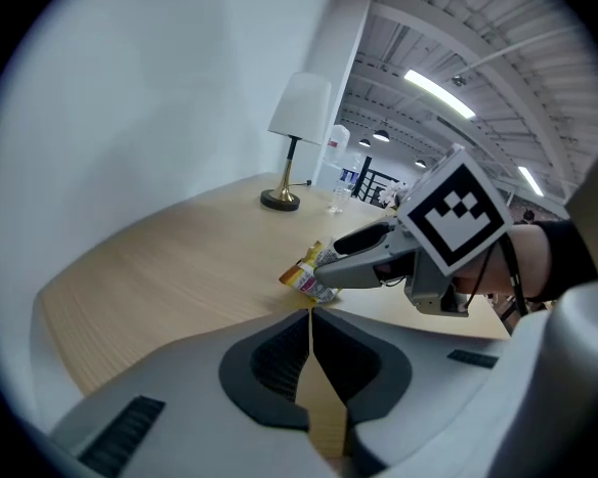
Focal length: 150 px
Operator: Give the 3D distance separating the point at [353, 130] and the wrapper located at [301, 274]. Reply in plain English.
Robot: About 677.3 cm, straight-line.
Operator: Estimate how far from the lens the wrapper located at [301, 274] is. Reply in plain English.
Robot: That's 20.6 cm.
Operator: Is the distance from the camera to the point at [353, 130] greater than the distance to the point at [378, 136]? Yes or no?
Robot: Yes.
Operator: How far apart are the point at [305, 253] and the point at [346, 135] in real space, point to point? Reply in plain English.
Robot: roughly 182.2 cm
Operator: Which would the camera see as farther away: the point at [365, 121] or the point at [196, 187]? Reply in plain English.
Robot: I'd go with the point at [365, 121].
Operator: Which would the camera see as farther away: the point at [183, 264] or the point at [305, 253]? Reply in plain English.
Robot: Looks like the point at [305, 253].
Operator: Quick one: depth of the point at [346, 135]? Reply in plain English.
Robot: Looks like 153.6 cm.
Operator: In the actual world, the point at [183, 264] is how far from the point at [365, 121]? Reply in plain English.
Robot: About 676.4 cm apart.
